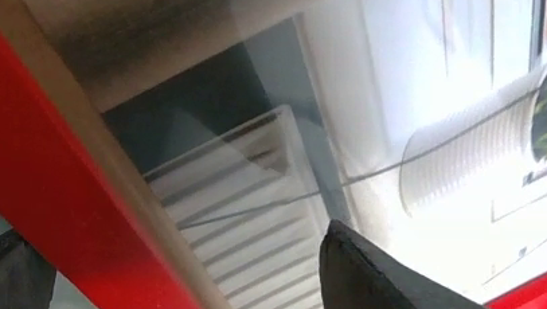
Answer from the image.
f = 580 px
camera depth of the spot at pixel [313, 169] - 162 millimeters
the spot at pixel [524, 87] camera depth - 174 millimeters
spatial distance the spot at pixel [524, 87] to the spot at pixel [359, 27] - 66 millimeters
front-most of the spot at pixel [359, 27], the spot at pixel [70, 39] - the spot at pixel [70, 39]
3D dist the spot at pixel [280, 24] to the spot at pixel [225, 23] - 13 millimeters
